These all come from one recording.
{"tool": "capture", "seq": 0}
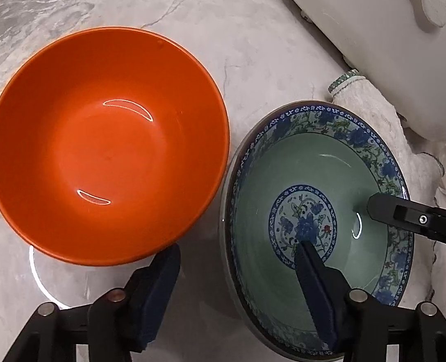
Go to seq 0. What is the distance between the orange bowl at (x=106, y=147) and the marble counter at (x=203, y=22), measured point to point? roughly 5.4 in
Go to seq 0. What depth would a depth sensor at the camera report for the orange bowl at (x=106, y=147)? roughly 5.1 in
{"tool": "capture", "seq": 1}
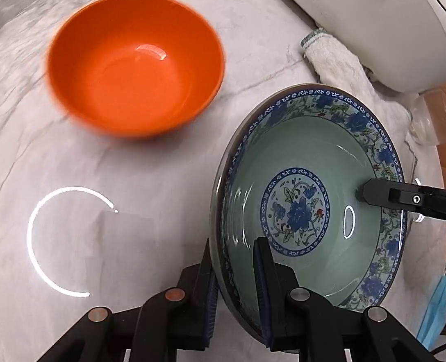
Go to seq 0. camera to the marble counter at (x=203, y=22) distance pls roughly 7.3 in
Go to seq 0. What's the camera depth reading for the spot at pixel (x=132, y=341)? roughly 2.4 in
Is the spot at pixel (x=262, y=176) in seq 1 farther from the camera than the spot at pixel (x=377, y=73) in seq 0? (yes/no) no
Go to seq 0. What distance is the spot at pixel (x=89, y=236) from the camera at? roughly 3.9 in
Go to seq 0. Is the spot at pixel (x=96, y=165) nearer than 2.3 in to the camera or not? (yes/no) no
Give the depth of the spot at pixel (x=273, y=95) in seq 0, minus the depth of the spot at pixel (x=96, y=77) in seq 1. 1.5 in
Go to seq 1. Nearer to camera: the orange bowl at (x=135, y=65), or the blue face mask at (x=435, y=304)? the orange bowl
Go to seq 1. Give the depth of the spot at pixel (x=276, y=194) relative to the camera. roughly 6.0 in
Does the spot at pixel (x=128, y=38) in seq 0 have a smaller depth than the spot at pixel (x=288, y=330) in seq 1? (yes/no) no
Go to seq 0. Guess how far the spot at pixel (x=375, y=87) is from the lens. roughly 7.6 in
